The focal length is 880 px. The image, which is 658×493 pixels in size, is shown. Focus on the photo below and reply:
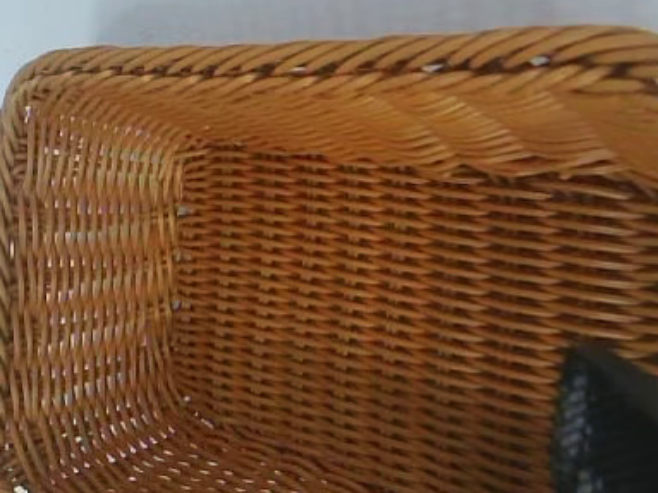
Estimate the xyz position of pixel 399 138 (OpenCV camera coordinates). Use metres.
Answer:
(0.023, -0.034, 0.280)

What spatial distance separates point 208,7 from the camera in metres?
0.375

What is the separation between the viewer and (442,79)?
0.209 m

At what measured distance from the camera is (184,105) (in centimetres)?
30.8

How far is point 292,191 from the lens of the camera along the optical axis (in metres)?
0.347

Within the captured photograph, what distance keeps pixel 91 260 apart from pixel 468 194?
16.6 centimetres

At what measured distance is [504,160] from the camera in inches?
11.01

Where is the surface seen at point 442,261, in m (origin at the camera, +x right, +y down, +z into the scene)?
(0.039, 0.005, 0.310)

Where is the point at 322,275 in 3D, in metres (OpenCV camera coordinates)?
(-0.002, 0.011, 0.338)

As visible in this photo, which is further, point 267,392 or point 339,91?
point 267,392

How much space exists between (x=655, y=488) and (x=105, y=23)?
37.4cm

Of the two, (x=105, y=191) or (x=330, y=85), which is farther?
(x=105, y=191)

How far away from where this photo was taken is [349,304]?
0.331m

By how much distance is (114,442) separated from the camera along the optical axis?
0.375 meters

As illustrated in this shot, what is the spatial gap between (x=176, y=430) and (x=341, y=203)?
131 mm

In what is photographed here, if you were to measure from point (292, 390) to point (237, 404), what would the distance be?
0.106ft

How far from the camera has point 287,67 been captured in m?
0.245

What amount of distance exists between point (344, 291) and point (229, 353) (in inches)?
2.71

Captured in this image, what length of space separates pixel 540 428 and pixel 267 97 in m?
0.135

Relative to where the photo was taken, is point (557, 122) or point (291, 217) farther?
point (291, 217)

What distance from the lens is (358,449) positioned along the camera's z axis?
336 mm
